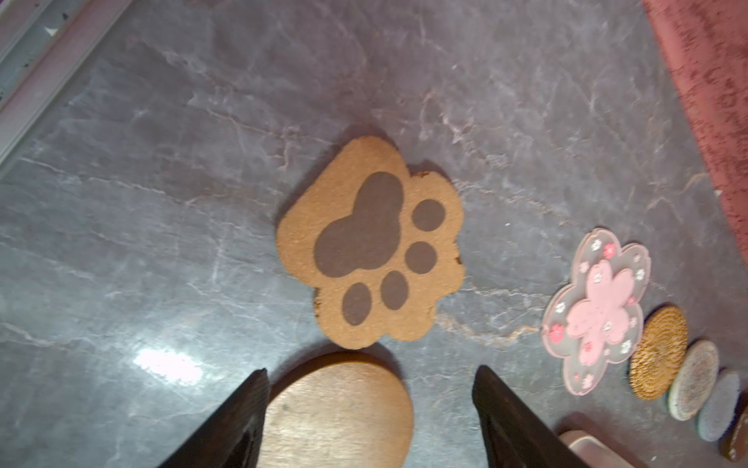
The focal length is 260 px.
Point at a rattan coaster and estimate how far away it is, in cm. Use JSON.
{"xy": [660, 350], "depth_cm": 30.8}
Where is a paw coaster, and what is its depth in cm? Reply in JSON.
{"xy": [367, 233], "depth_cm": 15.9}
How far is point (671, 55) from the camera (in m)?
0.265
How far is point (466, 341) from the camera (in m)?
0.206
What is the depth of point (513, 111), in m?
0.191
